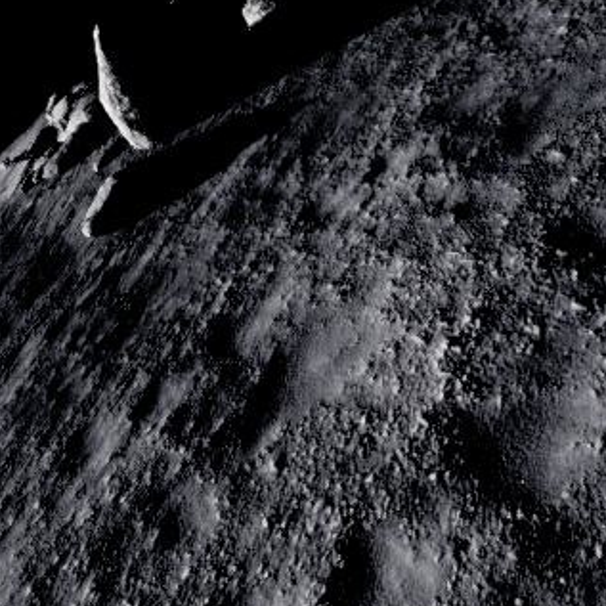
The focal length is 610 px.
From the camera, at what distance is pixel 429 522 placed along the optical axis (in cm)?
361

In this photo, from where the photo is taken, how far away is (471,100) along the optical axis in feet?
27.1

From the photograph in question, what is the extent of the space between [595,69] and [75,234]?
1034 cm

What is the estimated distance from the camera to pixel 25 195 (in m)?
18.3

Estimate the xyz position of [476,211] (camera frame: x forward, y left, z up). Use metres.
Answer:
(6.13, -1.74, 0.87)

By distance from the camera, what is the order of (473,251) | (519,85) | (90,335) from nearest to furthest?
(473,251)
(519,85)
(90,335)

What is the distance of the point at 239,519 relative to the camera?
4665 mm

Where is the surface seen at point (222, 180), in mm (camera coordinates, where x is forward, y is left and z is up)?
(11234, 1276, 1954)

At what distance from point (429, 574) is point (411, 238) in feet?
12.7

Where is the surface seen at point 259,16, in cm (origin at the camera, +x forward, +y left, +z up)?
(1609, 87, 649)

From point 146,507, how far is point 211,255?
15.2ft

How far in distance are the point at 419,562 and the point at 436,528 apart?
0.81 ft

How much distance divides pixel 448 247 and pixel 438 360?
5.04 feet

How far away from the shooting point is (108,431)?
7164mm

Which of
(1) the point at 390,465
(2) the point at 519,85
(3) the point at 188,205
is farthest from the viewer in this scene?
(3) the point at 188,205

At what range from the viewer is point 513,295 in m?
4.86

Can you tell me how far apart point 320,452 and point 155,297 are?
5.35 metres

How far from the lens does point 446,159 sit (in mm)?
7344

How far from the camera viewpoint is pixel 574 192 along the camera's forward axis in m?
5.51

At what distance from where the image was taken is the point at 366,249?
6.88m

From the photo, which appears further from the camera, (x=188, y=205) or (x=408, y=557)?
(x=188, y=205)

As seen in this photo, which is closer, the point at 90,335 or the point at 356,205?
the point at 356,205

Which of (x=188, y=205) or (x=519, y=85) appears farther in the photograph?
(x=188, y=205)
